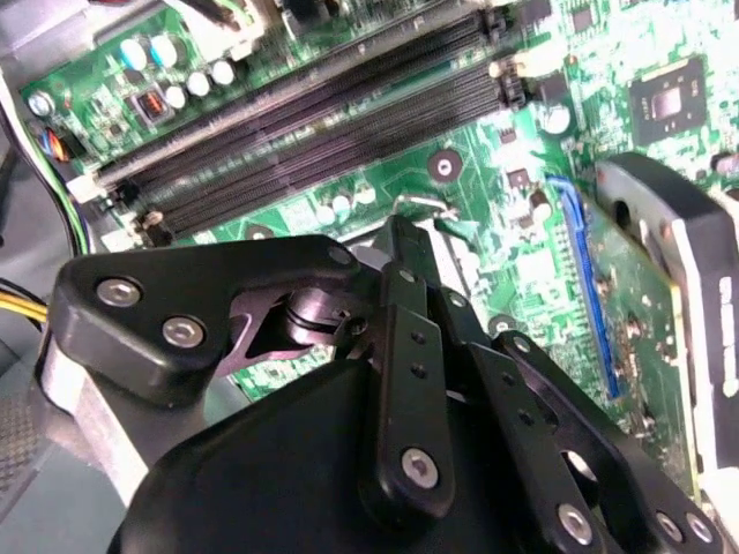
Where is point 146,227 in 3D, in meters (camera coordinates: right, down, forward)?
(-0.081, -0.017, 0.166)

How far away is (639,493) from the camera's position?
3.26 inches

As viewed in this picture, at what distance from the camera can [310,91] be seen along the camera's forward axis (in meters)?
0.143

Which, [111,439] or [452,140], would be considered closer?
[111,439]

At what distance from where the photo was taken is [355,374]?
84 mm

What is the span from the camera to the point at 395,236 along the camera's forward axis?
0.473ft

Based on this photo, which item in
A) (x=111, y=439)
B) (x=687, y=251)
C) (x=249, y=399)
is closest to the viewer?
(x=111, y=439)

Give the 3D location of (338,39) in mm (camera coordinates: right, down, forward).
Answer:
(-9, -73, 141)

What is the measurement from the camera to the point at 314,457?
0.065 metres

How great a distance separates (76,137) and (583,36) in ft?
0.564

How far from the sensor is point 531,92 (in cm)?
13.0

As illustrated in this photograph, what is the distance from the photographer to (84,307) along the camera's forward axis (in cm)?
6.6

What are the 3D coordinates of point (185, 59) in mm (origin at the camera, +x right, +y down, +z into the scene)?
(-58, -67, 142)

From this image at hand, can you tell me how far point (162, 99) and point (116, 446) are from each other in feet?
0.386

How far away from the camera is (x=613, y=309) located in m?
0.151

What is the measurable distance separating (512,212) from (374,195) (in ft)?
0.166

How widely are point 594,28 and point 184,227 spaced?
0.154 m

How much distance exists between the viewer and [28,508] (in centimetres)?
12.5

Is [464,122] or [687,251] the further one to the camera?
[464,122]

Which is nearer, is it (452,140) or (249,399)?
(452,140)

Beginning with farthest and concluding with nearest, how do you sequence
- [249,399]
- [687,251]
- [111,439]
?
[249,399], [687,251], [111,439]

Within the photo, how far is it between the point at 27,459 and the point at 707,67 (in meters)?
0.242

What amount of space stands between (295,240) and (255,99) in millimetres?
53
